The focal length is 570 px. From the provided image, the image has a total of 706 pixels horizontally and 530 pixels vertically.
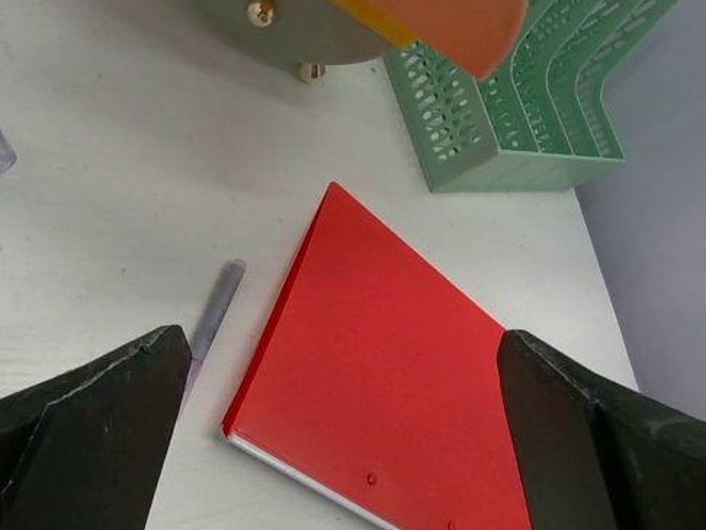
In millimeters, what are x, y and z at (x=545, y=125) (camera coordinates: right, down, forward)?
(223, -162, 659)

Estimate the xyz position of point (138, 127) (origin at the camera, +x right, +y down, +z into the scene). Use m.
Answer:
(-0.146, -0.094, 0.392)

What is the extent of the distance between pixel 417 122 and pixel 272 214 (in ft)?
0.74

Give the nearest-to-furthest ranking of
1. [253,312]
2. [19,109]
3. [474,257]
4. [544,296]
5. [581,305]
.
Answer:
[19,109]
[253,312]
[474,257]
[544,296]
[581,305]

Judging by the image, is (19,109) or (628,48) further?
(628,48)

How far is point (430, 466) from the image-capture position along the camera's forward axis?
44.3cm

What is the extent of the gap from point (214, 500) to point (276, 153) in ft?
0.88

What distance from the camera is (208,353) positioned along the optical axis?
1.212 ft

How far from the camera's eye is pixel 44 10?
0.38 metres

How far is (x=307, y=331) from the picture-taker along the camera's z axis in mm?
412

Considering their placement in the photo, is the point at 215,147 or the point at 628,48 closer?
the point at 215,147

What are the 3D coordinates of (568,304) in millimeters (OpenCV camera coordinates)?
(269, 49, 705)

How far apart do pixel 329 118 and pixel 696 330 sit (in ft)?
1.94

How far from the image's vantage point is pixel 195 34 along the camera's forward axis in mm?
454

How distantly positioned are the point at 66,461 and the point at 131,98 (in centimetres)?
35.5

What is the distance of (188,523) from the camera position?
324 millimetres

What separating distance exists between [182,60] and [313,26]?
0.339 ft

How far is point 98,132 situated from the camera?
37.0 centimetres

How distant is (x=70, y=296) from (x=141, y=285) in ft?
0.14

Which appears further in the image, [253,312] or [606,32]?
[606,32]

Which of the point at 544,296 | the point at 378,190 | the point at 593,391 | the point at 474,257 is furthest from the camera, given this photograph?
the point at 544,296

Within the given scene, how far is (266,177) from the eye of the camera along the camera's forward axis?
0.45 meters

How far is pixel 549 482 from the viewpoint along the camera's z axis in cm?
10.8
